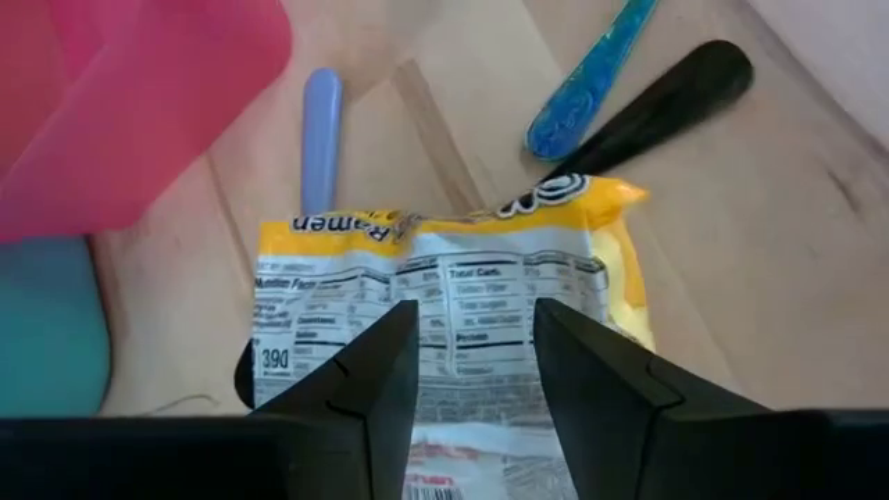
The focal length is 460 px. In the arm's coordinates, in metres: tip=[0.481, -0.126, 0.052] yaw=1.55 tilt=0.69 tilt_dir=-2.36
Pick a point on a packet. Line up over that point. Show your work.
Packet: at (445, 327)
Where the gripper would land: (515, 320)
Gap right in the picture ≈ -0.019 m
Gap up in the picture ≈ -0.002 m
Picture right, in the arm's axes = (cos(yaw), sin(yaw)) = (cos(1.55), sin(1.55)) = (0.021, 1.000)
Picture up, in the arm's axes = (-sin(yaw), cos(yaw)) = (-1.000, 0.021)
Move = gap right × picture right + gap up × picture up = -0.019 × (0.021, 1.000) + (-0.002) × (-1.000, 0.021) = (0.002, -0.019) m
New position = tip + move = (0.481, -0.126) + (0.002, -0.019) = (0.483, -0.145) m
Distance to move = √(0.002² + (-0.019)²) = 0.019 m
Lined up already (within 0.02 m)? 0.019 < 0.02, so yes
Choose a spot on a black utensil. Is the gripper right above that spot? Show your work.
Black utensil: at (653, 103)
Where the gripper would land: (515, 320)
Gap right in the picture ≈ 0.035 m
Gap up in the picture ≈ 0.067 m
Picture right, in the arm's axes = (cos(yaw), sin(yaw)) = (cos(1.55), sin(1.55)) = (0.021, 1.000)
Picture up, in the arm's axes = (-sin(yaw), cos(yaw)) = (-1.000, 0.021)
Move = gap right × picture right + gap up × picture up = 0.035 × (0.021, 1.000) + 0.067 × (-1.000, 0.021) = (-0.066, 0.036) m
New position = tip + move = (0.481, -0.126) + (-0.066, 0.036) = (0.415, -0.090) m
Distance to move = √((-0.066)² + 0.036²) = 0.075 m
Lined up (within 0.02 m)? 0.075 ≥ 0.02, so no
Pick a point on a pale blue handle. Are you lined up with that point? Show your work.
Pale blue handle: at (320, 139)
Where the gripper would land: (515, 320)
Gap right in the picture ≈ -0.098 m
Gap up in the picture ≈ 0.074 m
Picture right, in the arm's axes = (cos(yaw), sin(yaw)) = (cos(1.55), sin(1.55)) = (0.021, 1.000)
Picture up, in the arm's axes = (-sin(yaw), cos(yaw)) = (-1.000, 0.021)
Move = gap right × picture right + gap up × picture up = -0.098 × (0.021, 1.000) + 0.074 × (-1.000, 0.021) = (-0.076, -0.096) m
New position = tip + move = (0.481, -0.126) + (-0.076, -0.096) = (0.405, -0.222) m
Distance to move = √((-0.076)² + (-0.096)²) = 0.122 m
Lined up (within 0.02 m)? 0.122 ≥ 0.02, so no
